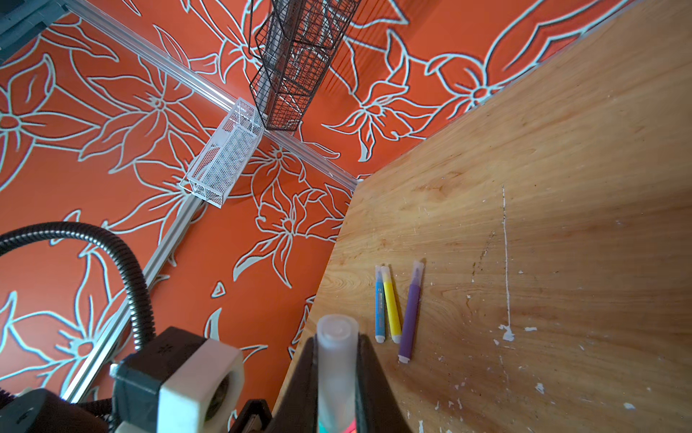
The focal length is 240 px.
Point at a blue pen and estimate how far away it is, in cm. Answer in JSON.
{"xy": [379, 300], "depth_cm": 42.3}
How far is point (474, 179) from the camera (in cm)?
37.2
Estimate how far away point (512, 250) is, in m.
0.27
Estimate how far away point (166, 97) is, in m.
0.72
